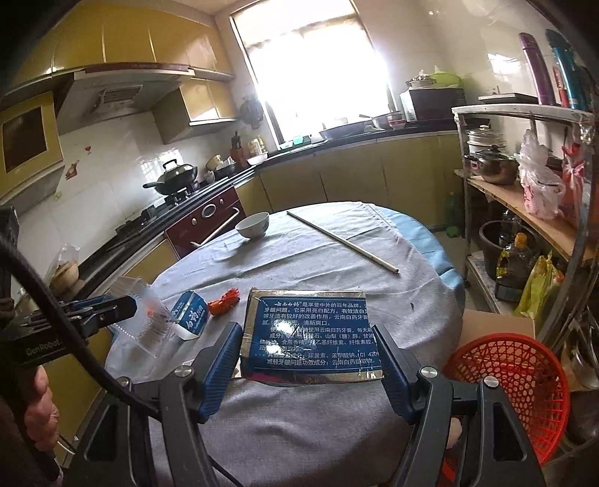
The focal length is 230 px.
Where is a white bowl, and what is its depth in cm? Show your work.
Position in the image: (254, 225)
Edges: (240, 233), (268, 220)
Span in pixels = sqrt((268 - 240)^2 + (233 - 220)^2) = 31 px
True span: about 9.8 cm
Distance = focal length * true span / span in pixels = 230 * 9.8 / 31 = 72.7 cm
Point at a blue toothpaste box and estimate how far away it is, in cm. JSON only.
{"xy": [190, 313], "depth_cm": 40.1}
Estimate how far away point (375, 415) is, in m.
0.19
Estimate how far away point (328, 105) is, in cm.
169.6
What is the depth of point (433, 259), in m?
0.37
